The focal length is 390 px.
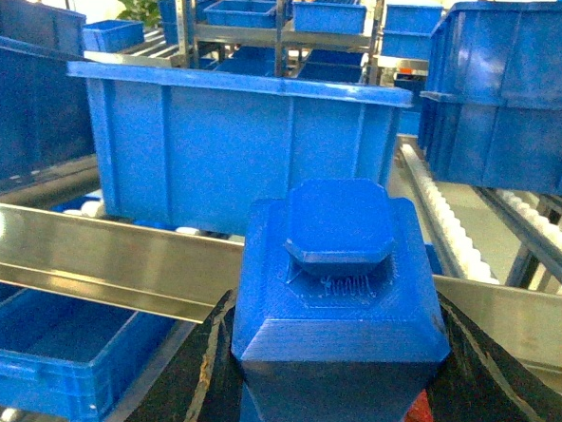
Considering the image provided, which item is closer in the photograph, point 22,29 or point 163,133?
point 163,133

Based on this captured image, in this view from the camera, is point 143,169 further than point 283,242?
Yes

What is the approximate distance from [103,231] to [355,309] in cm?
35.8

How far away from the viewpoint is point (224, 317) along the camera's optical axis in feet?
0.265

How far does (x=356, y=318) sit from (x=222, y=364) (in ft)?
0.084

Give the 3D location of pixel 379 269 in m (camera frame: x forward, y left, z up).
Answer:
(0.076, -0.020, -0.012)

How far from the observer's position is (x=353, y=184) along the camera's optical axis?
8.5 centimetres

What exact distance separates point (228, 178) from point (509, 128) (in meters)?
0.573

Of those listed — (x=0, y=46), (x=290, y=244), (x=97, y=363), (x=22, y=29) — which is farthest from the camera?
(x=22, y=29)

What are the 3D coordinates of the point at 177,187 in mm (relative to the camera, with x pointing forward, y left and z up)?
(418, 112, 25)

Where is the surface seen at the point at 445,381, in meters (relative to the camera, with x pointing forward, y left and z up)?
(0.072, -0.032, -0.033)

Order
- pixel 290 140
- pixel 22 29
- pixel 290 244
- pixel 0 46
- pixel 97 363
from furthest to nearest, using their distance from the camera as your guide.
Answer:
pixel 22 29, pixel 97 363, pixel 0 46, pixel 290 140, pixel 290 244

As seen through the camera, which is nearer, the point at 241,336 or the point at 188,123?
the point at 241,336

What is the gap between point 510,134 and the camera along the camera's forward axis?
698 mm

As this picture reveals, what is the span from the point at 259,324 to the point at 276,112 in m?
0.313

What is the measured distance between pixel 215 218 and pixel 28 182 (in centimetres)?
25.9

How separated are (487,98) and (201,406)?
2.533 feet

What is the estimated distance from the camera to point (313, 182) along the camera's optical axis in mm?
86

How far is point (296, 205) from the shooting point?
0.254ft

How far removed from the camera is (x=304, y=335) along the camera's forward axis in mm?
70

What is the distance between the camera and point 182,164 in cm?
40.6

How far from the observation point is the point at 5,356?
74.2 centimetres

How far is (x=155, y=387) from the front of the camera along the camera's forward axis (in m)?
0.065
